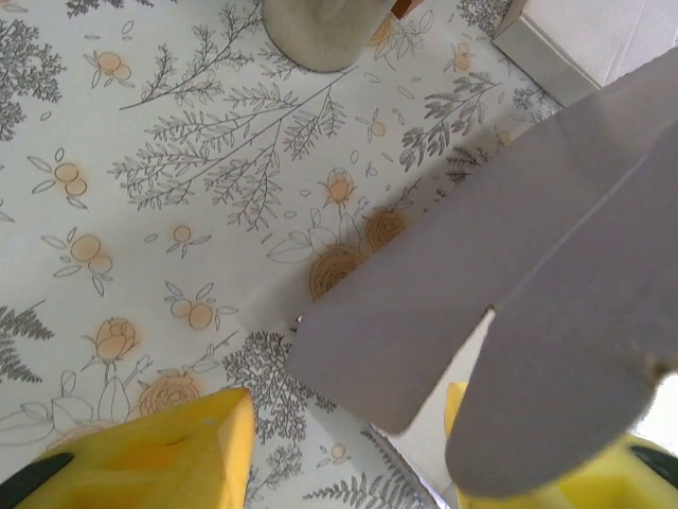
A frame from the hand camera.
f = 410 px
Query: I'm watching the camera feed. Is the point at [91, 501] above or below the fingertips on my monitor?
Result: Below
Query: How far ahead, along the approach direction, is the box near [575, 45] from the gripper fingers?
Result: Approximately 25.2 cm
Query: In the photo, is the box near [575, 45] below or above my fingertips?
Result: Above
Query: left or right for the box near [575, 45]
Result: Right
